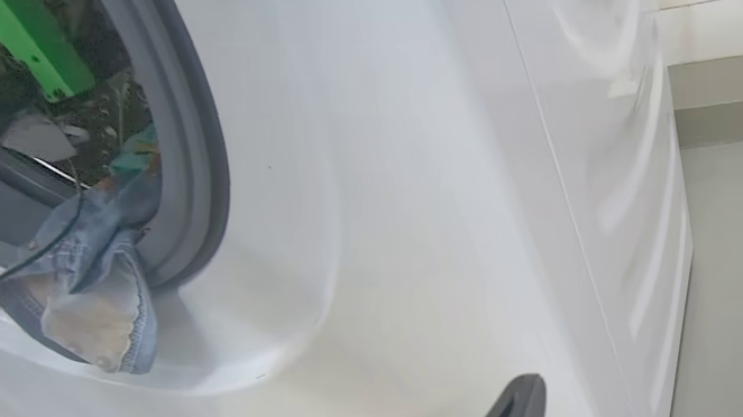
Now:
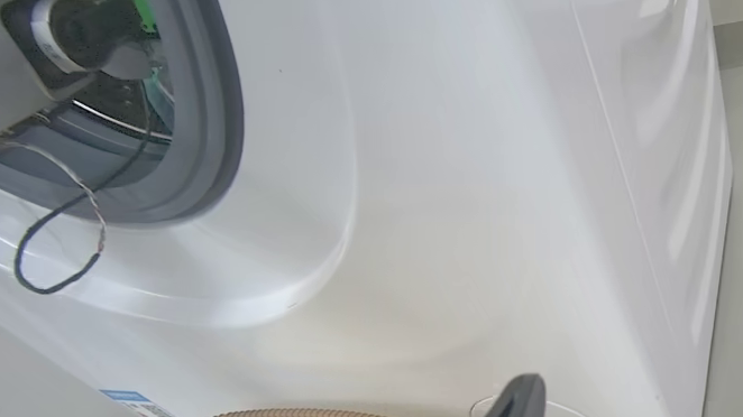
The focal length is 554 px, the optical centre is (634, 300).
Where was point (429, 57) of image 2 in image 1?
[416, 165]
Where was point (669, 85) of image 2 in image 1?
[632, 176]
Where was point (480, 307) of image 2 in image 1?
[448, 381]
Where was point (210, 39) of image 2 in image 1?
[210, 133]
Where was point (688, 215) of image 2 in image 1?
[649, 292]
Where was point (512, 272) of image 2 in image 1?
[481, 351]
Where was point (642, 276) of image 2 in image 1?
[603, 353]
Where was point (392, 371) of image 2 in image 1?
out of view
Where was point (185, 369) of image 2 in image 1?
out of view
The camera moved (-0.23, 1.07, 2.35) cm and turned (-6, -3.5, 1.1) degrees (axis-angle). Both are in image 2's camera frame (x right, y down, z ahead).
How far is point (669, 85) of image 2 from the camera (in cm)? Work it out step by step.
Same point in image 1: (632, 176)
Lens distortion: small
Without the rotation = (632, 176) rotated by (6, 3.5, -1.1) degrees = (663, 113)
Disparity in y = 113 - 85 = 28 px
Pixels from centre = 113 - 300 = -187 px
Depth = (focal length * move down - pixels from centre * move ahead) / disparity = (554 * 1.07 - (-187) * 2.35) / 28 = (592.78 - (-439.45)) / 28 = 1032.23 / 28 = 36.9 cm
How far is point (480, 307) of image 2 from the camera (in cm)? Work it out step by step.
Same point in image 1: (448, 381)
Lens distortion: small
Without the rotation = (448, 381) rotated by (6, 3.5, -1.1) degrees = (488, 325)
Disparity in y = 325 - 307 = 18 px
Pixels from centre = 325 - 300 = 25 px
Depth = (focal length * move down - pixels from centre * move ahead) / disparity = (554 * 1.07 - 25 * 2.35) / 18 = (592.78 - 58.75) / 18 = 534.03 / 18 = 29.7 cm
